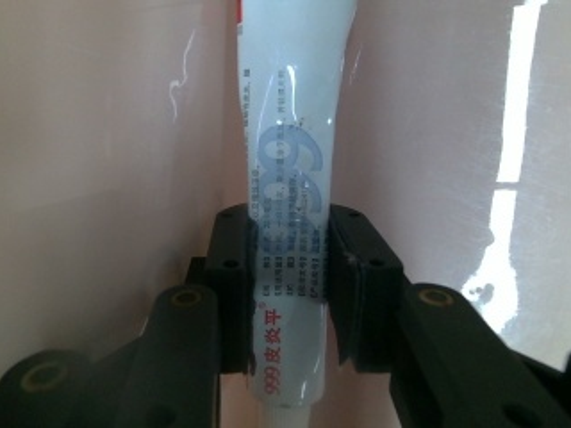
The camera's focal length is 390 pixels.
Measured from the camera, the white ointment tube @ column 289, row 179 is 3.6 inches away.
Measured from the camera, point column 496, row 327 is 5.1 inches away.
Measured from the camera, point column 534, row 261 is 4.9 inches away.
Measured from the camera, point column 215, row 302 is 2.8 inches away.
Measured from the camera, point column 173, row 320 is 2.5 inches away.
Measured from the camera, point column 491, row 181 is 4.8 inches away.
